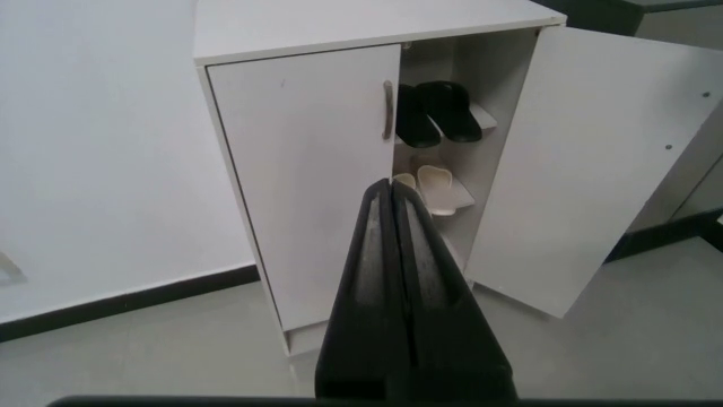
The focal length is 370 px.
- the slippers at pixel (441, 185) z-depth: 870 mm.
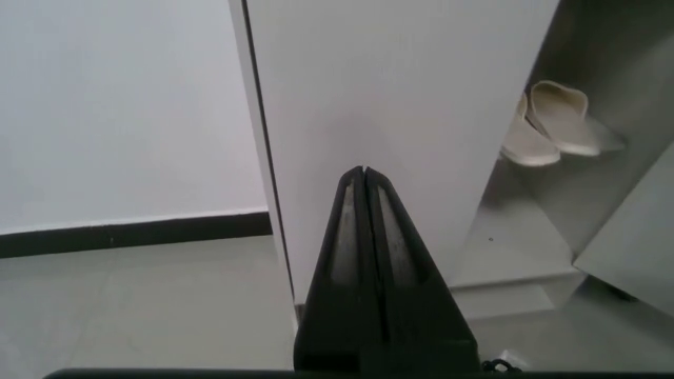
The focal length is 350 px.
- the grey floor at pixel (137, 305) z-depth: 680 mm.
